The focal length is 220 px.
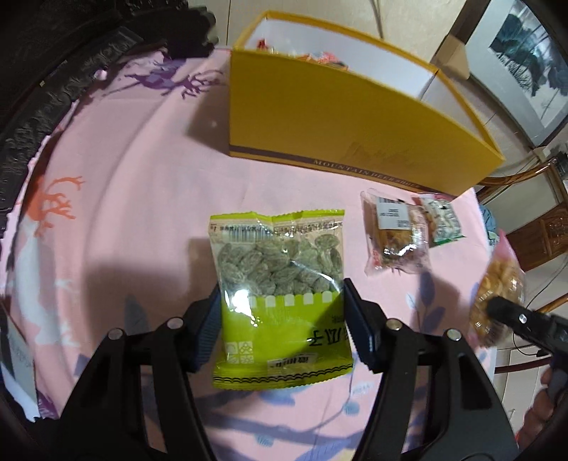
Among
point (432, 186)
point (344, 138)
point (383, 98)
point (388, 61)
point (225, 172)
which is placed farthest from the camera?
point (388, 61)

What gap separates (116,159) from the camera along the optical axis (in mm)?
193

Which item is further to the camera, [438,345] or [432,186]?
[432,186]

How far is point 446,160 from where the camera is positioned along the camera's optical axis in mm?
185

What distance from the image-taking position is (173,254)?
17.0 centimetres

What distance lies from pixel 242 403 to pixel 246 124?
0.24 m

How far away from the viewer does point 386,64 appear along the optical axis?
0.887 ft

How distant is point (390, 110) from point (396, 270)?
0.15 m

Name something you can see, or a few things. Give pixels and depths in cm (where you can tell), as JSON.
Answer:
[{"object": "open yellow box", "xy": [340, 121], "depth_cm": 16.6}, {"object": "clear pastry packet", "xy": [393, 234]}, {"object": "tablecloth", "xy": [124, 199], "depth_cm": 17.8}]

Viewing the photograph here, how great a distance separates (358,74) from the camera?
4.88 inches

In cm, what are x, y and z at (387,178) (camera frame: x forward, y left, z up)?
(23.2, -12.2, 5.5)

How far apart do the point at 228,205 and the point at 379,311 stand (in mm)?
157

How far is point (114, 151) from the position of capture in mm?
197

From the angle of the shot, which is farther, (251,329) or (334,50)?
(334,50)

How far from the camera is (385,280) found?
7.69 inches

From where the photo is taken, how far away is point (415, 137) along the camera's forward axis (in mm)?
167

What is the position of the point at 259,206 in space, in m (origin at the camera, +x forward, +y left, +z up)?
(0.203, 0.023, 0.019)

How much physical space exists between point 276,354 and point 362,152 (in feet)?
0.62
